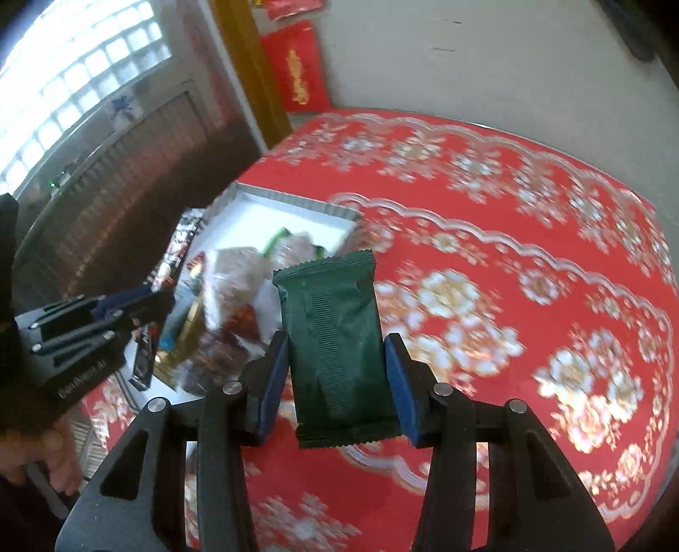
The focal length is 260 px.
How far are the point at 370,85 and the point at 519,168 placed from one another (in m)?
0.392

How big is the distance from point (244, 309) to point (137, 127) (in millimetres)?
527

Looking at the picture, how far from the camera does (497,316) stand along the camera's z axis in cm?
21.6

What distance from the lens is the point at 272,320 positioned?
0.237m

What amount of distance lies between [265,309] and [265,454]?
13.8 centimetres

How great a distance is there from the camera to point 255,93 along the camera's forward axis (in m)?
0.551

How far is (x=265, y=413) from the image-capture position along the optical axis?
2.89 inches

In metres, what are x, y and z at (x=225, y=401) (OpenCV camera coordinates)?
(-0.035, 0.039, 0.071)

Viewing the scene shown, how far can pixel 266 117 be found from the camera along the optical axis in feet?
2.026

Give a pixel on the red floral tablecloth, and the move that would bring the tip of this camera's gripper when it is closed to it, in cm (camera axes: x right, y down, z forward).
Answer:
(509, 255), offset (20.1, -6.3, 12.5)

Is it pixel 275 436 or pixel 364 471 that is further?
pixel 275 436

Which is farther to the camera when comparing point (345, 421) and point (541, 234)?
point (541, 234)

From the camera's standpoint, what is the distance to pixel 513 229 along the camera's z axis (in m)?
0.278

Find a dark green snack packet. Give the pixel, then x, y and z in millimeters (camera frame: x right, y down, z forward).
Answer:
(335, 344), at (0, 29, 113)

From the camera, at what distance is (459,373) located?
19.8cm

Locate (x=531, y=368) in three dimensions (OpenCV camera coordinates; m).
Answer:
(0.179, 0.083, 0.179)

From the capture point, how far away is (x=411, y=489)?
0.159 m

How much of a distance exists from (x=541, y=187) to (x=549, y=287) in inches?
8.28
